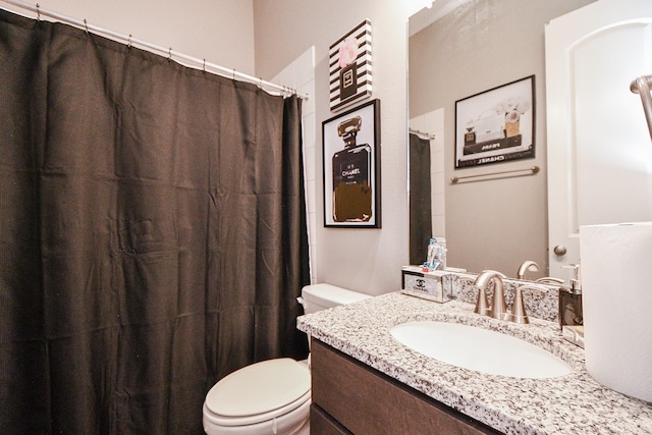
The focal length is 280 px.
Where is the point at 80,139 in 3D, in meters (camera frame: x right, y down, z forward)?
(-0.90, -0.29, 1.03)

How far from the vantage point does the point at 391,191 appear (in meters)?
1.15

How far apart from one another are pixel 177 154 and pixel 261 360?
108 cm

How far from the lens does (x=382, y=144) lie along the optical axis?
1173 mm

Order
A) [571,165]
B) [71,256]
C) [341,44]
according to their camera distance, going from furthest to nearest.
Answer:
[341,44], [71,256], [571,165]

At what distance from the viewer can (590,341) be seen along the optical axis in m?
0.47

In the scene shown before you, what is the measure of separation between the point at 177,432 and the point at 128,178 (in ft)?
3.62

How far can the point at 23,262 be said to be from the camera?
3.21 feet

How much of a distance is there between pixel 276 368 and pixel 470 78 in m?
1.32

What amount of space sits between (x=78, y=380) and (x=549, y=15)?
1.90 m

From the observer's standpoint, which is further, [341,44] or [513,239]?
[341,44]

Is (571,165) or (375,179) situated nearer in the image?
(571,165)

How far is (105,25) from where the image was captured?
5.16ft

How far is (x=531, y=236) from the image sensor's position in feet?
2.62

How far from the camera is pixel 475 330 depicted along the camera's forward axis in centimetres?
75

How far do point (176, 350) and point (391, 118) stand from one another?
1.34 meters

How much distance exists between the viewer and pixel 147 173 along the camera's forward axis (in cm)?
116

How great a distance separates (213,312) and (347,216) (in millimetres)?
771

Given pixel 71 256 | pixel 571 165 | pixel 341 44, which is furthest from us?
pixel 341 44

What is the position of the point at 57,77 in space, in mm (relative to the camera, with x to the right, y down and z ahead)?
(-945, -492, 993)

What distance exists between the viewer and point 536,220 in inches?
31.0

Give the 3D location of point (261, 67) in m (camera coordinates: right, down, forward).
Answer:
(-0.47, -1.09, 2.06)

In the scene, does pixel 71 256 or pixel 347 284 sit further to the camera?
pixel 347 284
